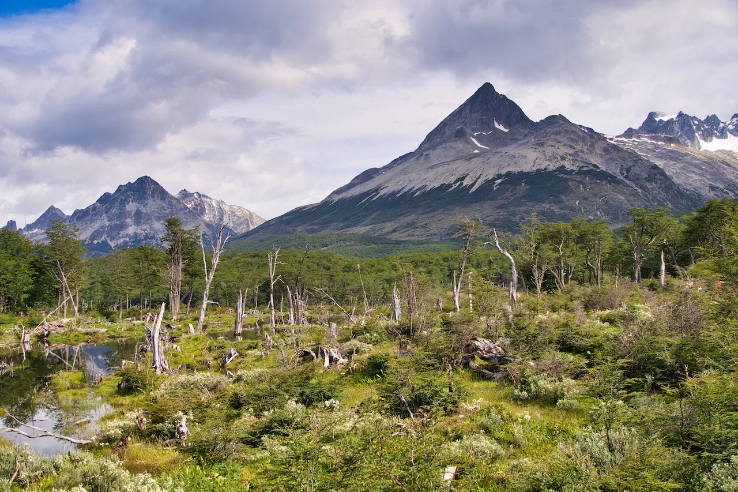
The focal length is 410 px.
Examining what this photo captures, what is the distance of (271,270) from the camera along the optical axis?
43.5 metres

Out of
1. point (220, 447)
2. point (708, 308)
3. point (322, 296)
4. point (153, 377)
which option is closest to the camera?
point (220, 447)

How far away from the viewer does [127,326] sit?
155ft

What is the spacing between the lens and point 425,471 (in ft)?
17.0

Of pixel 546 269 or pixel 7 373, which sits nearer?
pixel 7 373

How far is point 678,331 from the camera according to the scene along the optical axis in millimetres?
12891

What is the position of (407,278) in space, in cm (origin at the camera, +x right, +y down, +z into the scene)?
(236, 203, 2550)

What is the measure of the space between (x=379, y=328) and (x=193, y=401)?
48.7ft

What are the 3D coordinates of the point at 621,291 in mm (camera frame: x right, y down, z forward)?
(16599, 2990, 27156)

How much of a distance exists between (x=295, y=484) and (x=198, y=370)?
19659 millimetres

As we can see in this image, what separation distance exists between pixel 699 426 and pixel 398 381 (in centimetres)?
601

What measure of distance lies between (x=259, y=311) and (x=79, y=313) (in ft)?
86.9

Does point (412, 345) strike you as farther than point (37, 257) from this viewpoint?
No

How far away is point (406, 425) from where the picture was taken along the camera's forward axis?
731 cm

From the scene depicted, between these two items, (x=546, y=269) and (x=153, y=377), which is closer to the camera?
(x=153, y=377)

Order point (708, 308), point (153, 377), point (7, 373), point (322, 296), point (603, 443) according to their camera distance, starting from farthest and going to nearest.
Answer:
point (322, 296)
point (7, 373)
point (153, 377)
point (708, 308)
point (603, 443)

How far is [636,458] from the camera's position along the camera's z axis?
18.8 feet

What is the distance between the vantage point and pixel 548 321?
17.2 meters

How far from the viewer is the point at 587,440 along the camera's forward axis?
681cm

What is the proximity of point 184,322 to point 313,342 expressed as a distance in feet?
102

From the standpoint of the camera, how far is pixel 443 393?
1067 centimetres

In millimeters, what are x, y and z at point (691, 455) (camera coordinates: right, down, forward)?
(4996, 3241, 6406)

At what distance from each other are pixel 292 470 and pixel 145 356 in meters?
19.3
